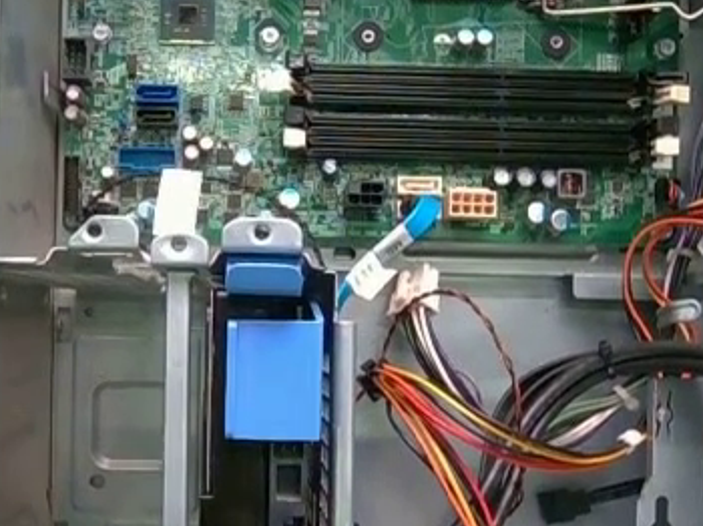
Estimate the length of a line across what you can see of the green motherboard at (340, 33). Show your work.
Physical size ≈ 24.4 cm
Edge pixels: (68, 32), (676, 36)
Apparent size = √((676 - 68)² + (36 - 32)²) = 608 px
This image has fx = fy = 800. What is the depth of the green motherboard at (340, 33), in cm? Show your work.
Depth = focal length × physical size / apparent size = 800 × 24.4 / 608 = 32.1 cm
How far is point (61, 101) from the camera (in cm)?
31.2
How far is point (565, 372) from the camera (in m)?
0.282
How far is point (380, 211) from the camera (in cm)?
31.6
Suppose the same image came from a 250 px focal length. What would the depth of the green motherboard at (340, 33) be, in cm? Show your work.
Depth = focal length × physical size / apparent size = 250 × 24.4 / 608 = 10.0 cm
